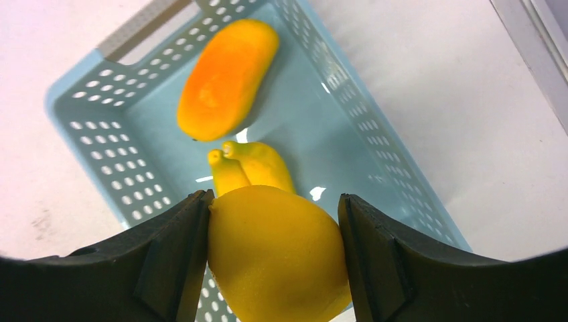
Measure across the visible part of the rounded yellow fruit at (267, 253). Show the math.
Real size ≈ 5.7 cm
Opposite edges: (208, 253), (343, 253)
Apparent size = 343 - 208 = 135 px
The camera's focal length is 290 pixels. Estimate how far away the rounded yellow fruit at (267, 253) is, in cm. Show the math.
Distance = focal length · real size / apparent size = 290 · 5.7 / 135 = 12.2 cm
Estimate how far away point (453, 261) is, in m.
0.060
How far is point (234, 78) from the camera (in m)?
0.238
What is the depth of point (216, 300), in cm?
26.5
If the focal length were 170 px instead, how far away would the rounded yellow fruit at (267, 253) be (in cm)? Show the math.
Distance = focal length · real size / apparent size = 170 · 5.7 / 135 = 7.2 cm
